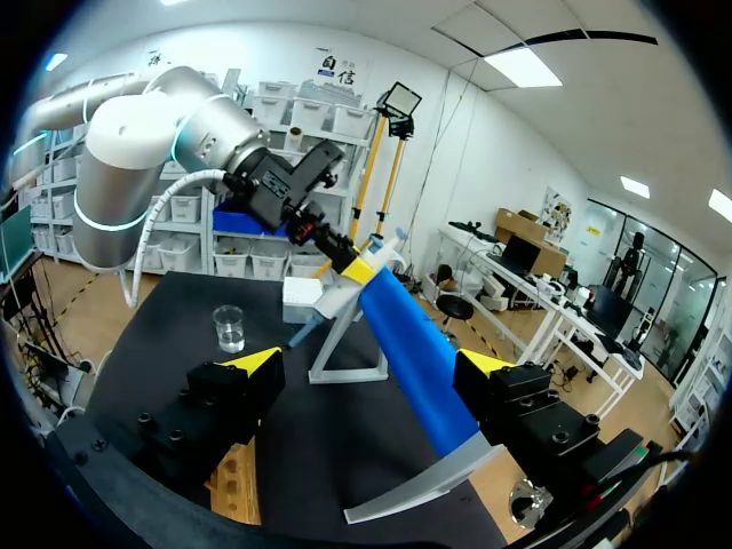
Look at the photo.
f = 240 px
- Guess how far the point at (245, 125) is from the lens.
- 19 centimetres.
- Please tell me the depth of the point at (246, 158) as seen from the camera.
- 20 centimetres.
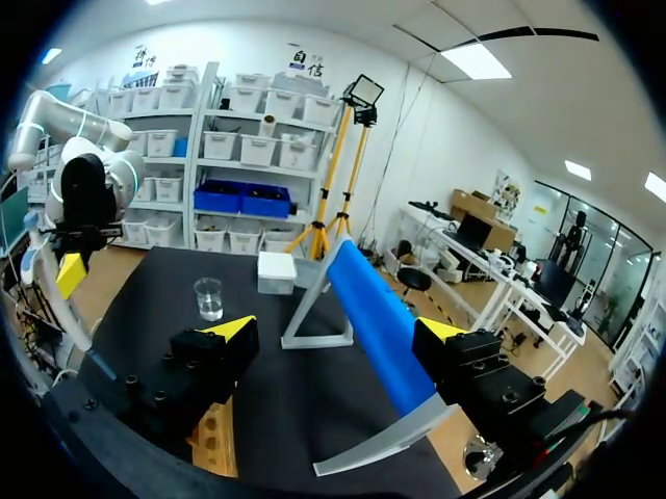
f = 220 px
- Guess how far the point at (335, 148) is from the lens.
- 164 centimetres.
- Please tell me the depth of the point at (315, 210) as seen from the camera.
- 221 centimetres.
